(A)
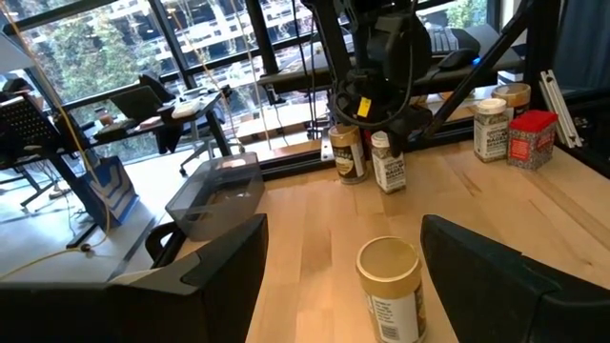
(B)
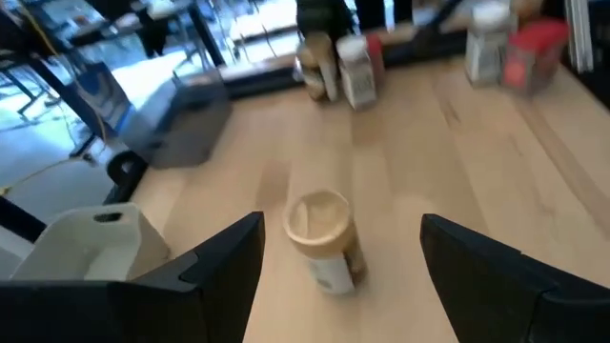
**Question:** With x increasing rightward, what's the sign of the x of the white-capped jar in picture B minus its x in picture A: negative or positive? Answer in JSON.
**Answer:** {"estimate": "negative"}

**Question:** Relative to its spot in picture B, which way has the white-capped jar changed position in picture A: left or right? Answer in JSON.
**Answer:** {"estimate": "right"}

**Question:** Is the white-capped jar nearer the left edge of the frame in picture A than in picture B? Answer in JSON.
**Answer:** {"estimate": "no"}

